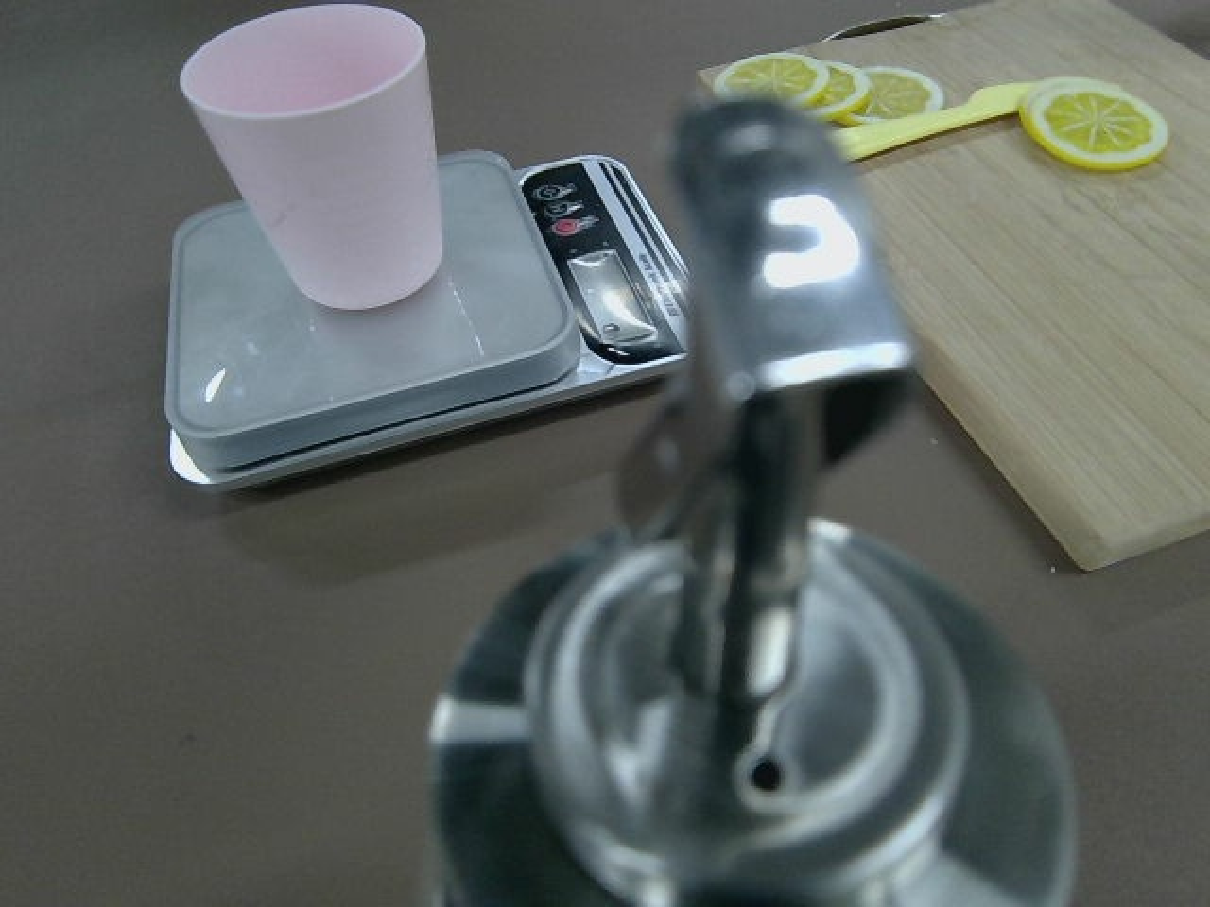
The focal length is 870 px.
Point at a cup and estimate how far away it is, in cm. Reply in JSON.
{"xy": [278, 123], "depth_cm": 25.1}
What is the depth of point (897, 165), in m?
0.397
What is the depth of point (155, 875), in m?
0.235
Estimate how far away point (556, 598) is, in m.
0.157
